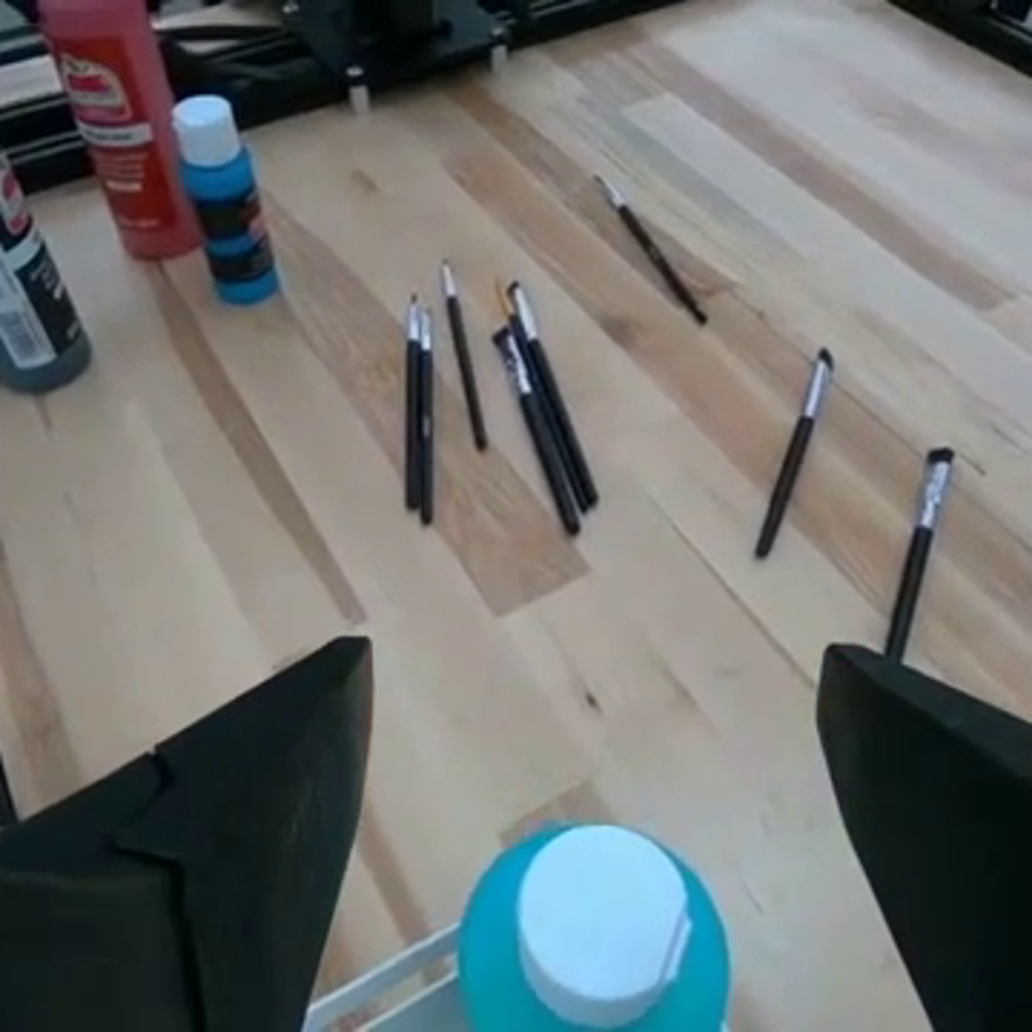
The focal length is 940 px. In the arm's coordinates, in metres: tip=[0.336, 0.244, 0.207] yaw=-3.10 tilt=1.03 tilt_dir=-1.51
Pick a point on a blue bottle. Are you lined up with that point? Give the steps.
Blue bottle: at (594, 918)
Going straight down, the gripper lands at: (590, 844)
Error right in the image ≈ 0.001 m
Error up in the image ≈ -0.012 m
Image right, in the arm's axes = (cos(yaw), sin(yaw)) = (cos(-3.10), sin(-3.10)) = (-0.999, -0.042)
Image up, in the arm's axes = (-sin(yaw), cos(yaw)) = (0.042, -0.999)
Move = error right * image right + error up * image up = 0.001 * (-0.999, -0.042) + (-0.012) * (0.042, -0.999) = (-0.002, 0.012) m
New position = tip + move = (0.336, 0.244) + (-0.002, 0.012) = (0.334, 0.256) m
Length of the move = sqrt((-0.002)^2 + 0.012^2) = 0.012 m
Lined up (within 0.02 m)? 0.012 < 0.02, so yes
